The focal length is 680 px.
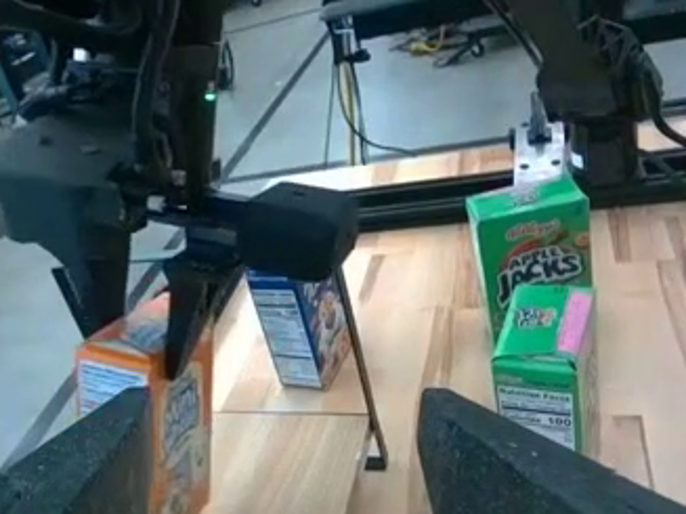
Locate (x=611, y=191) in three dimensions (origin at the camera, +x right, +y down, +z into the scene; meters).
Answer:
(0.246, -0.059, 0.691)

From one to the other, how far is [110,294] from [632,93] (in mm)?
508

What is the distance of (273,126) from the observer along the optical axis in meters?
3.905

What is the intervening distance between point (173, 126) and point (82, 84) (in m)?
0.039

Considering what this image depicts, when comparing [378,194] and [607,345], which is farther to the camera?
[378,194]

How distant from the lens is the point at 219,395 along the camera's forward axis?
57.1 centimetres

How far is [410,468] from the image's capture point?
464 mm

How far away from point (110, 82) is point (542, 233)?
0.328 metres

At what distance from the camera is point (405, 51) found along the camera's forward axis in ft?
14.406

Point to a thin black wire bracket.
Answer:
[366,408]

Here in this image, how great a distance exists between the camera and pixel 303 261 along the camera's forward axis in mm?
267

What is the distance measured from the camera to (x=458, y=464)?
9.3 cm

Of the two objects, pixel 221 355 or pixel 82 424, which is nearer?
pixel 82 424

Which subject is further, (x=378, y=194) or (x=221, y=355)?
(x=378, y=194)

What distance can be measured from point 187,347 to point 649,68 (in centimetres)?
51.0

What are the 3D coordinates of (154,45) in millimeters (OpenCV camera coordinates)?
(-69, -78, 246)

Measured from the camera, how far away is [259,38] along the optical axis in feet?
18.124

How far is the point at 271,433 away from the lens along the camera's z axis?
17.85 inches
